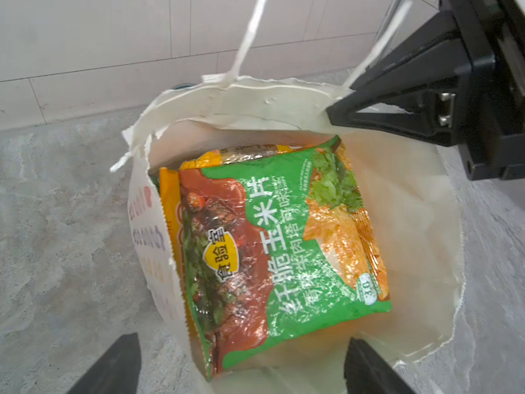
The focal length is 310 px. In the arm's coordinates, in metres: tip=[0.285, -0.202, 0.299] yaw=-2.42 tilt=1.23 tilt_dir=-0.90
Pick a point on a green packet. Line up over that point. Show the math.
Green packet: pixel (275, 242)
Going straight down, the gripper lands: below the image
Offset right in the image ≈ 0.041 m
Offset up in the image ≈ 0.097 m
Image right, in the arm's axes = (cos(yaw), sin(yaw)) = (cos(-2.42), sin(-2.42)) = (-0.751, -0.661)
Image up, in the arm's axes = (-sin(yaw), cos(yaw)) = (0.661, -0.751)
Move = offset right × image right + offset up × image up = 0.041 × (-0.751, -0.661) + 0.097 × (0.661, -0.751) = (0.033, -0.100) m
Goal = tip + move = (0.285, -0.202) + (0.033, -0.100) = (0.318, -0.302) m
Length of the move = √(0.033² + (-0.100)²) = 0.105 m
Lined up to begin with (within 0.02 m)? 0.105 ≥ 0.02, so no
